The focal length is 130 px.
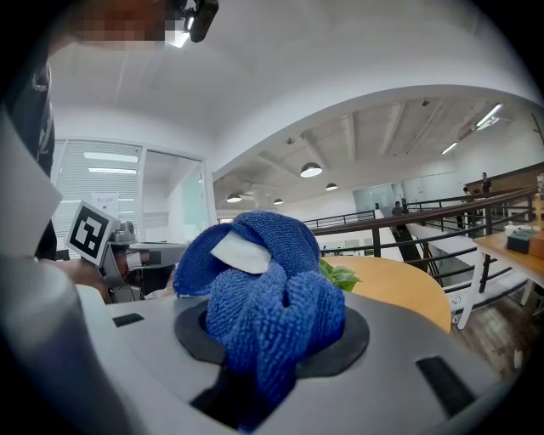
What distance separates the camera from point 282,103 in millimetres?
1268

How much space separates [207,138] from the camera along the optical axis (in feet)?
6.465

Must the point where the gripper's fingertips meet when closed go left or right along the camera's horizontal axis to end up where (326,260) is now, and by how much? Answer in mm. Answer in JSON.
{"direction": "right", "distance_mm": 436}

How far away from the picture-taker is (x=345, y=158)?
5294 millimetres

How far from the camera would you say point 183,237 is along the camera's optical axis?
1.589 m

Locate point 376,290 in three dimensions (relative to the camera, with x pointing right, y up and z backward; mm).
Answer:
(443, -311, -416)

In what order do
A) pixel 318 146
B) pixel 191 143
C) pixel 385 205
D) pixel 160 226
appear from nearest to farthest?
1. pixel 160 226
2. pixel 191 143
3. pixel 318 146
4. pixel 385 205

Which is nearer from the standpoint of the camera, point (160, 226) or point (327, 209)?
point (160, 226)

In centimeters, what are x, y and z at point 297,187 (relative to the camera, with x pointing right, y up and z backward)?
(140.0, 176.4, -709.3)

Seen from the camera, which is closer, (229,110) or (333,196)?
(229,110)

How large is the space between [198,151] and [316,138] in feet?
12.180

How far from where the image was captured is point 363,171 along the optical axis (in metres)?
5.295

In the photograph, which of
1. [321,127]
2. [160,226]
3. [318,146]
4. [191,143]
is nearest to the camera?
[160,226]

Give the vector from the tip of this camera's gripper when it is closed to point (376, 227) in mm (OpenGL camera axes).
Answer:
(858, -20, -789)

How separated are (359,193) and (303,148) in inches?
152.18

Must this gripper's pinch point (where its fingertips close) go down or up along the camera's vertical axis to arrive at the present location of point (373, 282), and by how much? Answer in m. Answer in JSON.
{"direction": "down", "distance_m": 0.255}

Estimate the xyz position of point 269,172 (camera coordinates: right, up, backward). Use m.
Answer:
(-0.148, 2.048, -5.470)

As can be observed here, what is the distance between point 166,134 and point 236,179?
3740mm

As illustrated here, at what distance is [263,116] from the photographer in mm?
1435

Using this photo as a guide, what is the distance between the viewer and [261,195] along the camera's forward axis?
5.530 meters

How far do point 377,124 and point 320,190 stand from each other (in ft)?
13.176

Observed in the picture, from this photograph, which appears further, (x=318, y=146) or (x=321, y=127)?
(x=318, y=146)

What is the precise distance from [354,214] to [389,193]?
2.216 metres

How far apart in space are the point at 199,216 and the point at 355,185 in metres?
6.589

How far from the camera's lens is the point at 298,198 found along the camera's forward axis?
7.157 meters

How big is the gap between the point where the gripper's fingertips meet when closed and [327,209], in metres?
6.916

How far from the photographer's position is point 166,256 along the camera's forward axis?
0.154m
